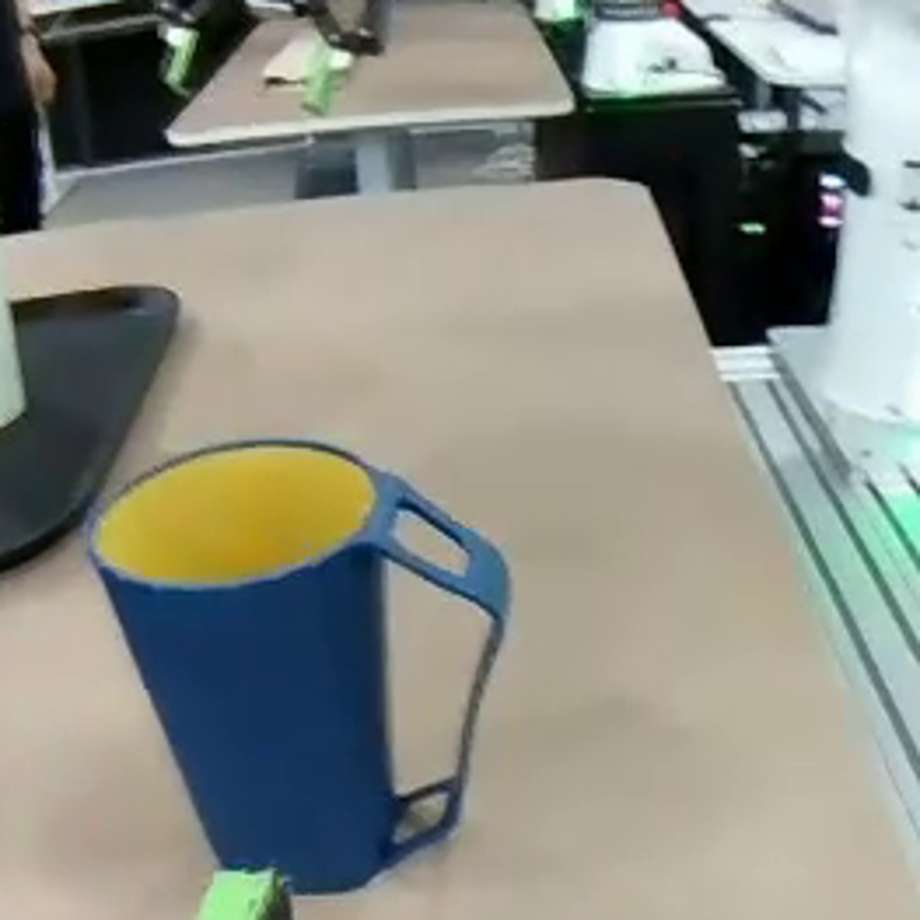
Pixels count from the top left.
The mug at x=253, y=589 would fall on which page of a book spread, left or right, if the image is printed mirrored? right
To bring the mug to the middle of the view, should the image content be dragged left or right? right
